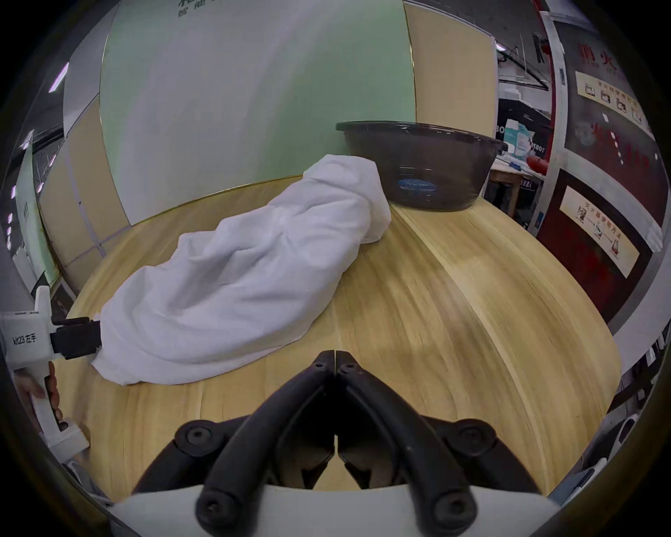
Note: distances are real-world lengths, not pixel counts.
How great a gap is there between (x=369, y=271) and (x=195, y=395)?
0.737 ft

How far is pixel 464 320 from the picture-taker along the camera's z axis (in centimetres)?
16.4

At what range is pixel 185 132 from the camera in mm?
399

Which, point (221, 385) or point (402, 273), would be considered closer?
point (221, 385)

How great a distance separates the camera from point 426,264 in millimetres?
228

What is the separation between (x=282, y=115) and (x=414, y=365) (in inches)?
24.77

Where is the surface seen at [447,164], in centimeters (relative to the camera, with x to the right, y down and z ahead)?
(17.6, -16.5, 25.3)

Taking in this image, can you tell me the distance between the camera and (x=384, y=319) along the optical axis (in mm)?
178

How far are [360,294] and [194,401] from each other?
19.4 cm

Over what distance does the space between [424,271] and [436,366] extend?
0.377 ft

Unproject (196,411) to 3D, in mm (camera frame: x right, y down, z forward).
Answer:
(-120, 123, 113)

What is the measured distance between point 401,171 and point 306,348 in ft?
0.982

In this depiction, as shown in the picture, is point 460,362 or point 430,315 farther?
point 430,315

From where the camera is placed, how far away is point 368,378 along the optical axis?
7.8 centimetres

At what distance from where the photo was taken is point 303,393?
0.230 feet

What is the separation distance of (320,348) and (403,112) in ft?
2.130

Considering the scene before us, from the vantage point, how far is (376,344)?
0.523ft

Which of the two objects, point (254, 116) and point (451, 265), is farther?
point (254, 116)

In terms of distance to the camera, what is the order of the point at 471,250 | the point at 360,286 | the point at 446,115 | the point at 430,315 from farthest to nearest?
the point at 446,115 → the point at 471,250 → the point at 360,286 → the point at 430,315

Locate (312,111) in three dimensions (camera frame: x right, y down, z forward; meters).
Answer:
(-0.065, -0.444, 0.441)

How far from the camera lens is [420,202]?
326mm

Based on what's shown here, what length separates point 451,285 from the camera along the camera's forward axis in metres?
0.199

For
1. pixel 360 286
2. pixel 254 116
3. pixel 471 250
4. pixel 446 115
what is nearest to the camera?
pixel 360 286
